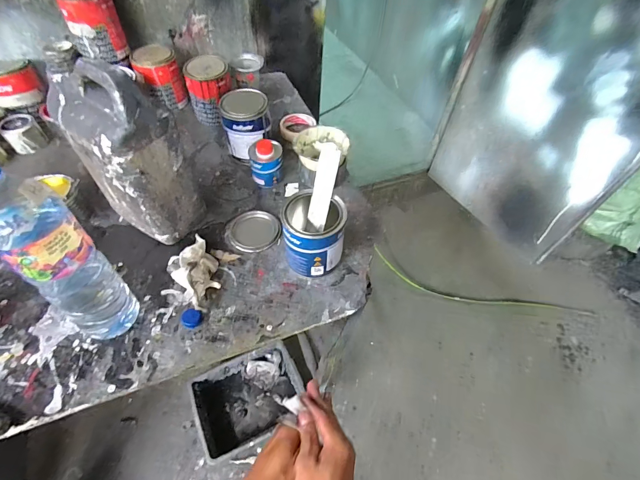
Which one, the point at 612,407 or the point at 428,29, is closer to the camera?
the point at 612,407

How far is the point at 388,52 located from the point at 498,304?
5.629 feet

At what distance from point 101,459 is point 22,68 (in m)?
1.278

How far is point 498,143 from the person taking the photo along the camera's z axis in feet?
4.566

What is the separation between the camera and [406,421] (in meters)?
1.322

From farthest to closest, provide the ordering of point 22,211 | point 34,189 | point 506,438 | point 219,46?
1. point 506,438
2. point 219,46
3. point 22,211
4. point 34,189

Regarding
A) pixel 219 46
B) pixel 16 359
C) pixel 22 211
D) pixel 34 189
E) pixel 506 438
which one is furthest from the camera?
pixel 506 438

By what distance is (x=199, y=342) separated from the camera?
0.541 m

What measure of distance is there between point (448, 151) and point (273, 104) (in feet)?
3.361

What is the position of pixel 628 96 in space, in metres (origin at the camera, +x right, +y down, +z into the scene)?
(0.903, -0.419, 0.974)

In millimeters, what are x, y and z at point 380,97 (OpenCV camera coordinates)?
(440, -1029, 2412)

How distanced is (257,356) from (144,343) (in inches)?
34.91

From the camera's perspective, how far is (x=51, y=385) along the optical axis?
1.598ft

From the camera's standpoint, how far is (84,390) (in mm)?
484

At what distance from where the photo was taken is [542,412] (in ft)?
4.530

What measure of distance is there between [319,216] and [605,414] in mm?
1588

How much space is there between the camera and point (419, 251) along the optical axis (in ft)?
6.653

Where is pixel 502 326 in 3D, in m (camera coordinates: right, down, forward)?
(0.877, 0.415, 1.601)

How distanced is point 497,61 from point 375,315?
1.186 m

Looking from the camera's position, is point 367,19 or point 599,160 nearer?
point 599,160

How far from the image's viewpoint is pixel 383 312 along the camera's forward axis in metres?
1.638

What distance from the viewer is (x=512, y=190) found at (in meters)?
1.426

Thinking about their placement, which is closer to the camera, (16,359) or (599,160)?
(16,359)
